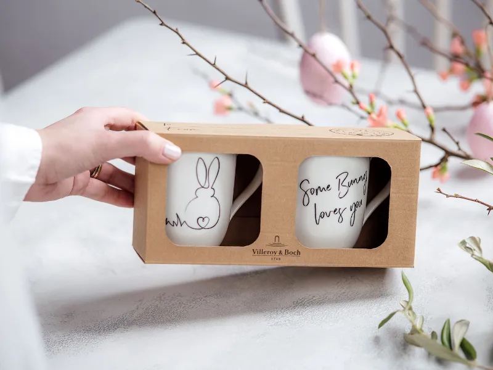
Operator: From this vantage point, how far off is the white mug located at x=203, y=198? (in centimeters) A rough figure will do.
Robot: 78 cm
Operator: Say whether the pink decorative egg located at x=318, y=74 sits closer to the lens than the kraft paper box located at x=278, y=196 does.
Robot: No
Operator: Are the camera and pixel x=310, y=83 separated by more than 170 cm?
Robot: No
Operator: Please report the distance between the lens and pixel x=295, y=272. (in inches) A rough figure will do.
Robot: 34 in
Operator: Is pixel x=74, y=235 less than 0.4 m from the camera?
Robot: No
